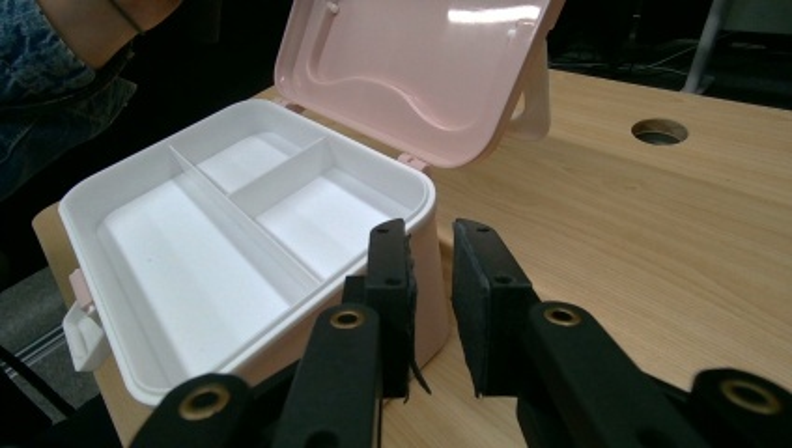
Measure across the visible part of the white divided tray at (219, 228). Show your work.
Actual size: about 15.8 cm
Opposite edges: (98, 306), (392, 159)
Size in the image = sqrt((392 - 98)^2 + (306 - 159)^2) = 329 px
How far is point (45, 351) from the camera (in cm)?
120.7
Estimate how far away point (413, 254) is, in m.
0.202
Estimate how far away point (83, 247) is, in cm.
22.6
